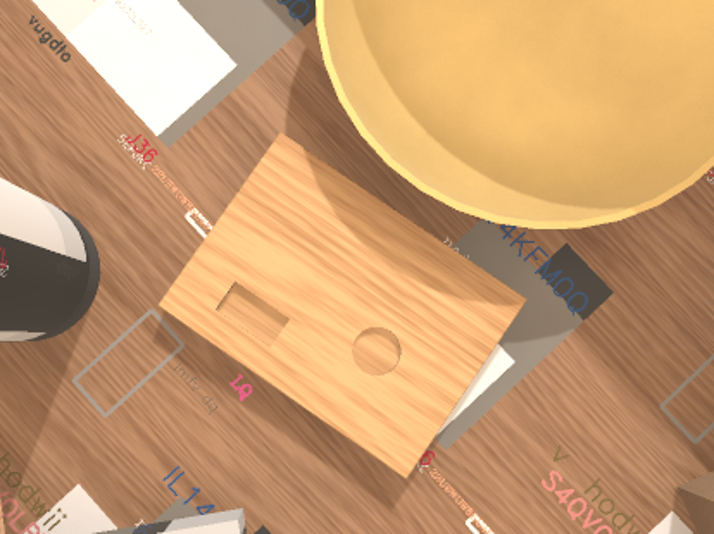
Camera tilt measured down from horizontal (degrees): 83
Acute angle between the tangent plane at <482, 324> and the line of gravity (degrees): 90
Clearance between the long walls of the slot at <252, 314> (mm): 15
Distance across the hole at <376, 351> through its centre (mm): 21
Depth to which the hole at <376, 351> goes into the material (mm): 3
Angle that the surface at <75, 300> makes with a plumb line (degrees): 0
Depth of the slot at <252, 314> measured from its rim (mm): 4
